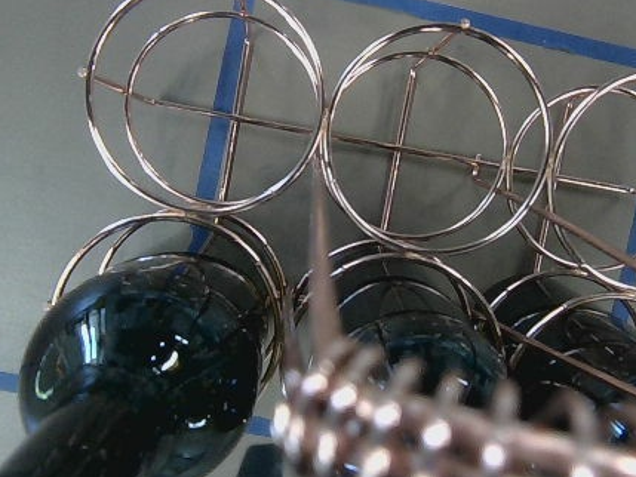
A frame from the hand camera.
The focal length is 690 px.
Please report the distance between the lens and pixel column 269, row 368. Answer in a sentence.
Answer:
I'd estimate 25.8 cm.
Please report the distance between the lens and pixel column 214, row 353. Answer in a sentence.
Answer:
I'd estimate 20.8 cm.
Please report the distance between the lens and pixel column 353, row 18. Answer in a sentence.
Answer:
I'd estimate 35.8 cm.
